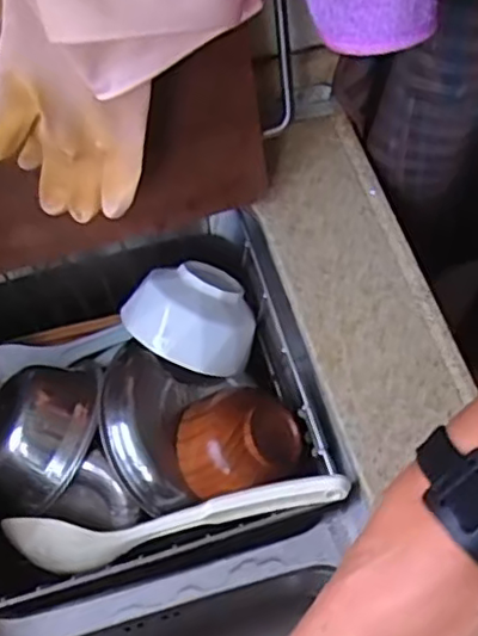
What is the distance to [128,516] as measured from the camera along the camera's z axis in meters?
0.60

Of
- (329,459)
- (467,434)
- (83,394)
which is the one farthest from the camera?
(83,394)

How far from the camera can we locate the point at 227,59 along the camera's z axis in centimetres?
60.1

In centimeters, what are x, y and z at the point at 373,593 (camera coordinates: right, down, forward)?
(6.0, 12.2, 32.4)

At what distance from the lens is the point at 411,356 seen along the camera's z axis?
61.5 centimetres

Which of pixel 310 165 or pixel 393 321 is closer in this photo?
pixel 393 321

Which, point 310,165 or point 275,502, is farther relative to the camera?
point 310,165

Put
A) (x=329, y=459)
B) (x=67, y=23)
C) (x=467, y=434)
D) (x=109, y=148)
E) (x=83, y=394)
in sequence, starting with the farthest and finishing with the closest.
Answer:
(x=83, y=394)
(x=329, y=459)
(x=109, y=148)
(x=67, y=23)
(x=467, y=434)

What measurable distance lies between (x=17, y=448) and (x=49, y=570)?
0.352 ft

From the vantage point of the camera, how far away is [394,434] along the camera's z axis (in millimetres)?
574

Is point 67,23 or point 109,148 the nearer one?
point 67,23

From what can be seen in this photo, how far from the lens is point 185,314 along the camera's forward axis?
0.63 meters

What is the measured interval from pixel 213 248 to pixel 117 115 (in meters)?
0.22

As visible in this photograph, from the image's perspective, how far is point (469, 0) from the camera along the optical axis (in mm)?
533

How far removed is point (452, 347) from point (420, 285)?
6.1 centimetres

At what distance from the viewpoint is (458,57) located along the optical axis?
1.849 ft

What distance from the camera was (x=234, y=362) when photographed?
0.65 meters

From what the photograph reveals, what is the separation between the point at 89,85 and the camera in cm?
47.5

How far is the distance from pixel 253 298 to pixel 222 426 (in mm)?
147

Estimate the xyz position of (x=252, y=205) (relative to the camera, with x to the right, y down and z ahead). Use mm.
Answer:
(12, -101, 675)

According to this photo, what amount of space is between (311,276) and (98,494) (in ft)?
0.84

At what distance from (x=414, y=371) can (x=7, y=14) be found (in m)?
0.39

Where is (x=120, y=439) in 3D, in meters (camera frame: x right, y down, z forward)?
(-0.100, 0.103, 0.621)
